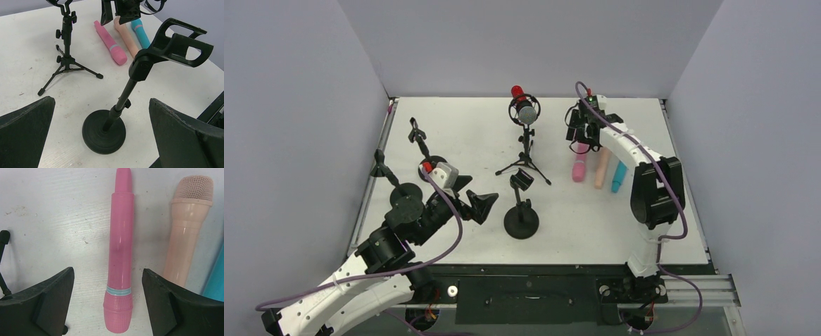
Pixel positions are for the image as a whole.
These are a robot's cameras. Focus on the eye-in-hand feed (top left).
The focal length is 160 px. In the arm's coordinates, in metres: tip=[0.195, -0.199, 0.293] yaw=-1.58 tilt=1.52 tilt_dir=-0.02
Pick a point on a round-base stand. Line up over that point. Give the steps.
Round-base stand: at (103, 133)
Going straight down, the gripper lands at: (77, 160)
Offset right in the image ≈ 0.055 m
Offset up in the image ≈ 0.064 m
Image right, in the arm's axes = (cos(yaw), sin(yaw)) = (cos(-1.58), sin(-1.58)) = (-0.009, -1.000)
Image up, in the arm's axes = (-sin(yaw), cos(yaw)) = (1.000, -0.009)
Move = offset right · image right + offset up · image up = 0.055 · (-0.009, -1.000) + 0.064 · (1.000, -0.009) = (0.064, -0.056) m
Target = tip + move = (0.195, -0.199) + (0.064, -0.056) = (0.259, -0.255) m
Distance to move = √(0.064² + (-0.056)²) = 0.085 m
Lined up before the move (within 0.02 m)? 0.085 ≥ 0.02, so no
